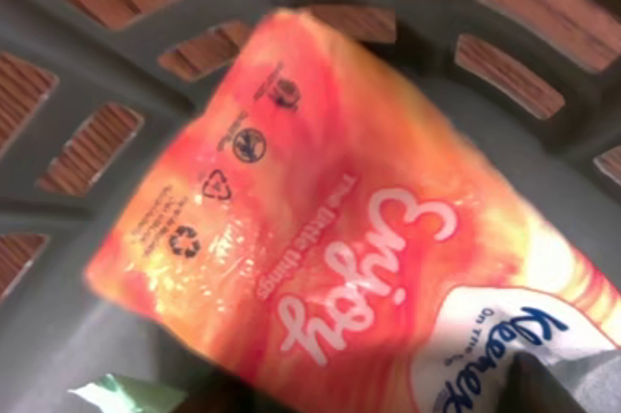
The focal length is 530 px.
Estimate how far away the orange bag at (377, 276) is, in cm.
9.0
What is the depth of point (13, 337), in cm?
11.5
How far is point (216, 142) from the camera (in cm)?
8.9
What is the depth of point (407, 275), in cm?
8.8
